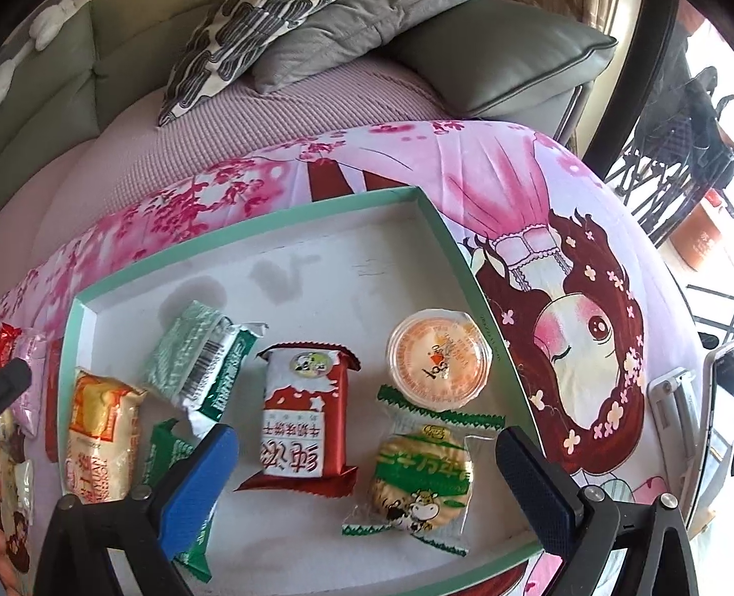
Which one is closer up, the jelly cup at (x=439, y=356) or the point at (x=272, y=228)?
The jelly cup at (x=439, y=356)

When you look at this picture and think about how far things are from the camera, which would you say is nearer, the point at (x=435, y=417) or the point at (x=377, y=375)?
The point at (x=435, y=417)

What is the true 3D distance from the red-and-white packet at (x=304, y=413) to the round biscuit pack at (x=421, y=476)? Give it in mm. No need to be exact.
62 mm

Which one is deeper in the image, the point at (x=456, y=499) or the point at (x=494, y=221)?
The point at (x=494, y=221)

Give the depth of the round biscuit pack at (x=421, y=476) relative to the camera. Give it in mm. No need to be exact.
122 mm

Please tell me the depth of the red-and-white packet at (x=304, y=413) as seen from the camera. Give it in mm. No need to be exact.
135 mm

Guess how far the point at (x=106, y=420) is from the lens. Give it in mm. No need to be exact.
122 mm

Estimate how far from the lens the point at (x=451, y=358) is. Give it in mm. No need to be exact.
134 mm

